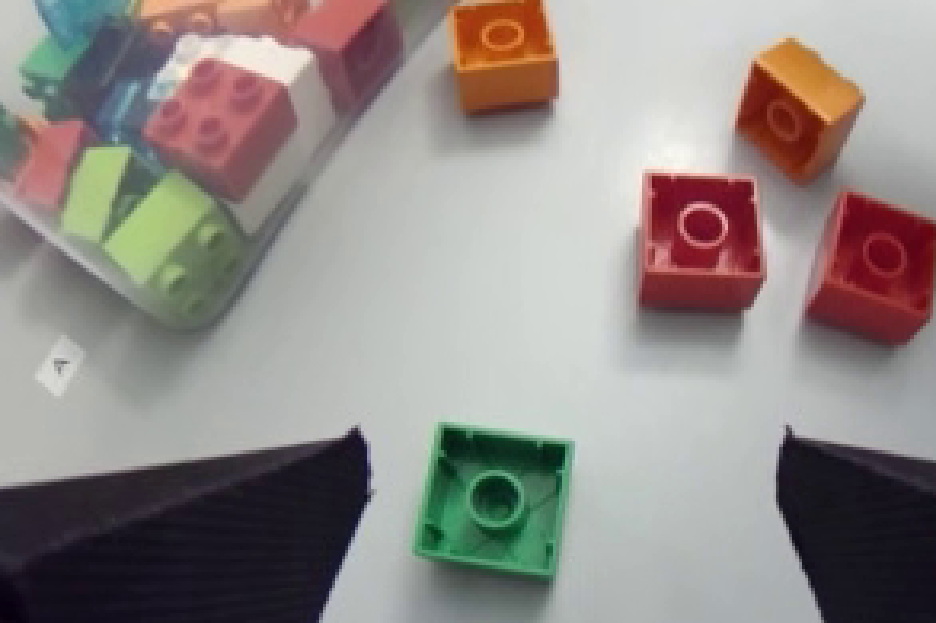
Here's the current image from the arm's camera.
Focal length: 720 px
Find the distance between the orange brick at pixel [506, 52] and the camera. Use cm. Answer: ~22.0 cm
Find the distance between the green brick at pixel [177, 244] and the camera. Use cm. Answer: ~17.0 cm
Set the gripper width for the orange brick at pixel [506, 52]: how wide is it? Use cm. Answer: ~3.2 cm
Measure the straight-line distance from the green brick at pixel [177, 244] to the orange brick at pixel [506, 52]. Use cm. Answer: ~11.5 cm
